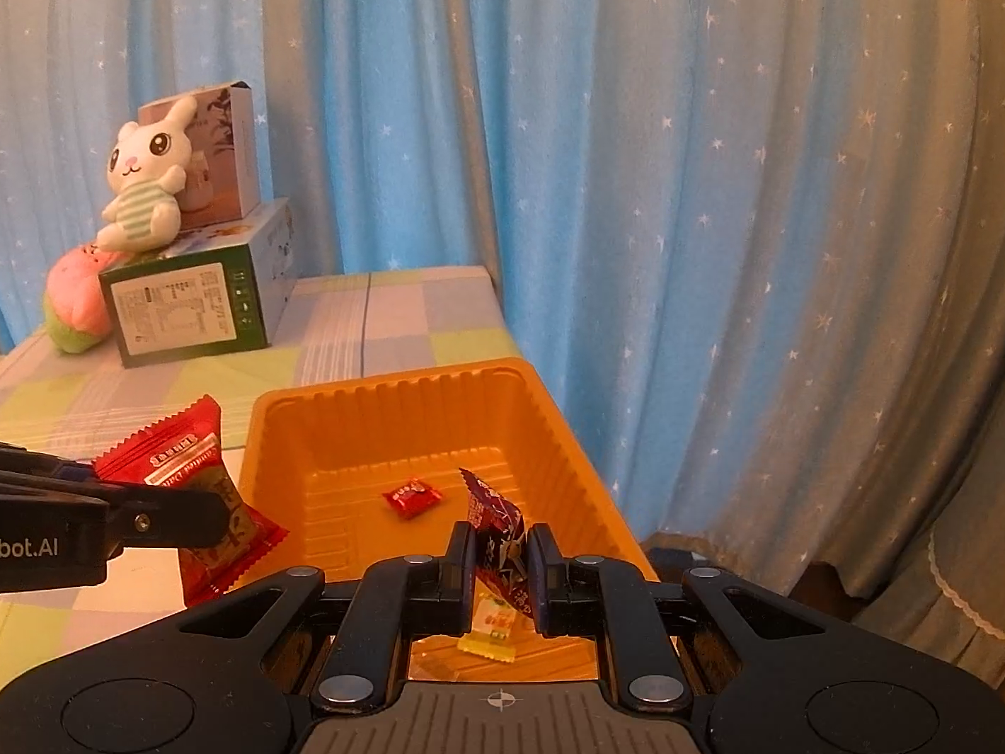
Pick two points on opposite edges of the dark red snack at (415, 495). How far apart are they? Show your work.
Physical span ~ 3.2 cm
Opposite edges: (393, 508), (432, 486)
Span in the image = sqrt((432 - 393)**2 + (508 - 486)**2) = 45 px
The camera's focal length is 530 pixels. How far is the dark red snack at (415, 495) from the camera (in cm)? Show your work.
Depth = focal length * physical span / span in the image = 530 * 3.2 / 45 = 37.7 cm
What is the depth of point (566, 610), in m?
0.09
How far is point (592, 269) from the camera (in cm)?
84.1
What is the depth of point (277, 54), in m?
0.59
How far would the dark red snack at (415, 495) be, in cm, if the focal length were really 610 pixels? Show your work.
Depth = focal length * physical span / span in the image = 610 * 3.2 / 45 = 43.4 cm
